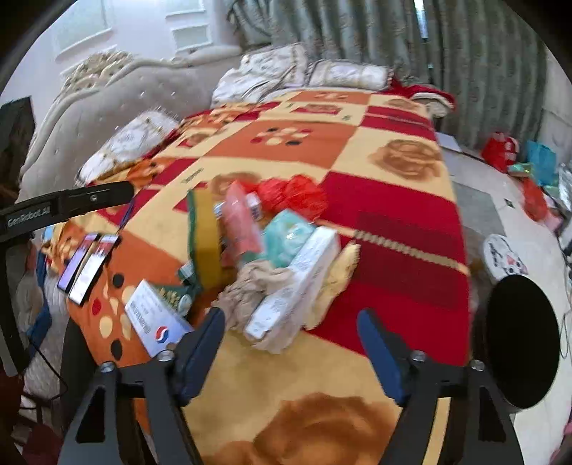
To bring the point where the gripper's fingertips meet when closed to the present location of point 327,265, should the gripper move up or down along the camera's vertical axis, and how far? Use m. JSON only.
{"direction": "up", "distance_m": 0.026}

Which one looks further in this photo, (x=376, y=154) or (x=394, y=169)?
(x=376, y=154)

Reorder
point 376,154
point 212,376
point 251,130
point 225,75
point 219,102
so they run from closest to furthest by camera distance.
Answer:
point 212,376, point 376,154, point 251,130, point 219,102, point 225,75

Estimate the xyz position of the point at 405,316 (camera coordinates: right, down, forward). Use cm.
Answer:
(11.5, 6.0, 18.9)

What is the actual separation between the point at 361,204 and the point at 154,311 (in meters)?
0.290

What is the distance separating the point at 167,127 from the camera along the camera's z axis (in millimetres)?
925

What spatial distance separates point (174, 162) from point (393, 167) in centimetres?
54.0

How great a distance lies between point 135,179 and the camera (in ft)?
2.286

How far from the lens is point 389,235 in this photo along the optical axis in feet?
0.827

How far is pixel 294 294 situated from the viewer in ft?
0.586

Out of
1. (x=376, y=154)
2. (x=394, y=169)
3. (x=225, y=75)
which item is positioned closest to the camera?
(x=394, y=169)

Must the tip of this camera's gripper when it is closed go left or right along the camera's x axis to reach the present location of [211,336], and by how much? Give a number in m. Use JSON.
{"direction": "left", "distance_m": 0.036}

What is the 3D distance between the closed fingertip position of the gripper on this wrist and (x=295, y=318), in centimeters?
6.5

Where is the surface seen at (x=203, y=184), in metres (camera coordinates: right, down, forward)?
(-0.164, -0.139, 0.397)

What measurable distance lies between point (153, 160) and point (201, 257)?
3.005ft

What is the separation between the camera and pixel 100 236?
35.4 cm

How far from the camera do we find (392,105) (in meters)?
0.623

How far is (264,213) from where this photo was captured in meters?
0.291

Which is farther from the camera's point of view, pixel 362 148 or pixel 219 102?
pixel 219 102

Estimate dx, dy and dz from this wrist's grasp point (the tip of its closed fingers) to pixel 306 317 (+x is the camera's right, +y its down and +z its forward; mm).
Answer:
(17, 22, 71)

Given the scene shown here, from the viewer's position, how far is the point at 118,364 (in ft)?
0.607

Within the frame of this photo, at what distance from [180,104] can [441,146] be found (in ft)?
5.659

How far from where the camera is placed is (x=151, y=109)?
938 millimetres

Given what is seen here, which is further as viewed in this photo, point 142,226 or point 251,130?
point 251,130

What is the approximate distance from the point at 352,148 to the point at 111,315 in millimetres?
518

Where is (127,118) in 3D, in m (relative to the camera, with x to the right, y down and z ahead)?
(-0.918, -0.776, 0.828)

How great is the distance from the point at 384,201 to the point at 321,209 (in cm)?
10.6
